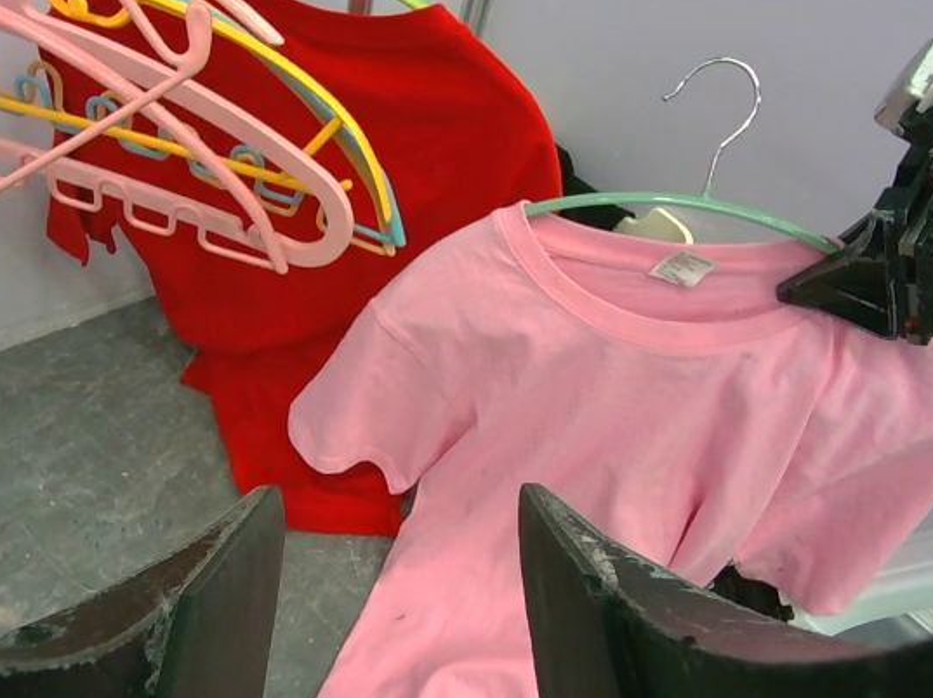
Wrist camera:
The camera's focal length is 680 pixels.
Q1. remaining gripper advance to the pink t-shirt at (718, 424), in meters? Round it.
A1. 0.22 m

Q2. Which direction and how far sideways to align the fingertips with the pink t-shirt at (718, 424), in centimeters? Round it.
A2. right by 23 cm

